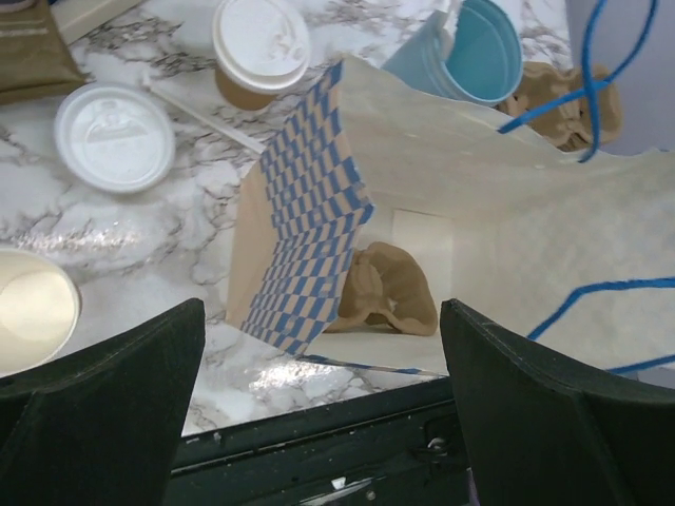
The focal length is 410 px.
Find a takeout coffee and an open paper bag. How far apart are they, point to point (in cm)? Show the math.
Takeout coffee: pixel (262, 46), depth ≈ 35.5 cm
Open paper bag: pixel (444, 180), depth ≈ 37.9 cm
Difference across the image ≈ 19.8 cm
Depth difference = 37.9 − 35.5 = 2.4 cm
Distance = √(difference across the image² + depth difference²) = √(19.8² + 2.4²) = 19.9 cm
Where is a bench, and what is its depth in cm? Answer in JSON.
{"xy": [157, 232], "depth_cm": 40.5}
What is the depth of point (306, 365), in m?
0.46
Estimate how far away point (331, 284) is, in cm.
20.2
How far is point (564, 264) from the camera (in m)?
0.38
